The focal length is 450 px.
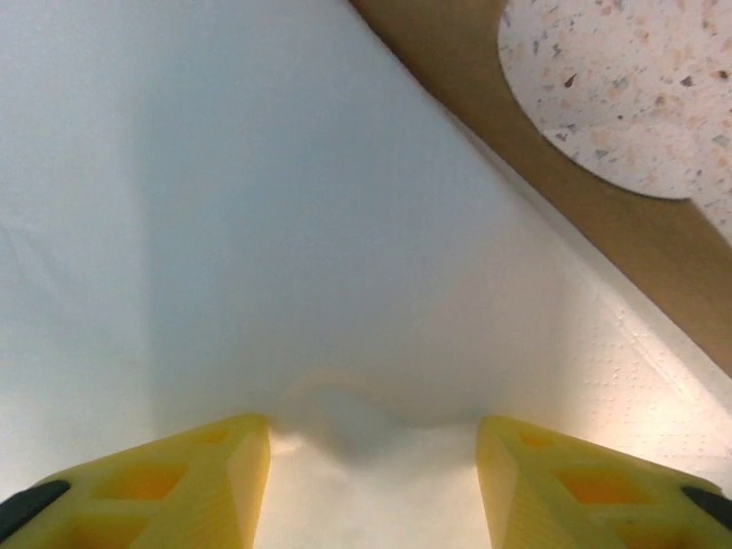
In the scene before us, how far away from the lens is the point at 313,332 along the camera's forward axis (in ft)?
0.268

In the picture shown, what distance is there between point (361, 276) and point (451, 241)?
1.7cm

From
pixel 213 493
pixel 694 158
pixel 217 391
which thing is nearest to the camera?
pixel 213 493

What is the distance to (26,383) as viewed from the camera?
3.39 inches

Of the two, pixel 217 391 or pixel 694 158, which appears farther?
pixel 694 158

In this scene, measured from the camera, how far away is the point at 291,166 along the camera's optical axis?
0.249 feet

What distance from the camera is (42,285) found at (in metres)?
0.086

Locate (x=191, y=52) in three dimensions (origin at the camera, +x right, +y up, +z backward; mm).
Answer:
(-29, 37, -73)

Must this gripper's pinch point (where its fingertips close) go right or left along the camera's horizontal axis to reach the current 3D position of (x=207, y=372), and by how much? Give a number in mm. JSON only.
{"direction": "left", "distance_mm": 31}

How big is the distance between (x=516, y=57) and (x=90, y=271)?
0.338 ft

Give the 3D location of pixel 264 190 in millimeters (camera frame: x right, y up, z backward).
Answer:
(-17, 14, -76)

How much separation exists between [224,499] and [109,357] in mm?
41

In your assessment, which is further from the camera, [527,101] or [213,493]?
[527,101]

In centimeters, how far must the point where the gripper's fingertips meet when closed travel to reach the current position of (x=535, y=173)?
6.8

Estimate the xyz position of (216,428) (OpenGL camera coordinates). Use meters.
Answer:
(-0.028, -0.028, -0.082)

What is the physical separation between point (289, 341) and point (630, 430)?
0.068 m

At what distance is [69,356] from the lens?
0.088 metres

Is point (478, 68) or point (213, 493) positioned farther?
point (478, 68)

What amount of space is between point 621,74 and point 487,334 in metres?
0.072

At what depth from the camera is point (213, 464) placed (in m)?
0.068

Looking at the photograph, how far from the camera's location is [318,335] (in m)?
0.082

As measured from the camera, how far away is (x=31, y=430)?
0.087m

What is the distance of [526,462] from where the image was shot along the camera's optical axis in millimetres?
70

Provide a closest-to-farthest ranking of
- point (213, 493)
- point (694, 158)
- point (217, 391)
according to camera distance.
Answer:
point (213, 493) → point (217, 391) → point (694, 158)

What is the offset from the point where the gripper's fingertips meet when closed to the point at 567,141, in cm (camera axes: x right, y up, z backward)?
(4.7, 6.6, -1.2)
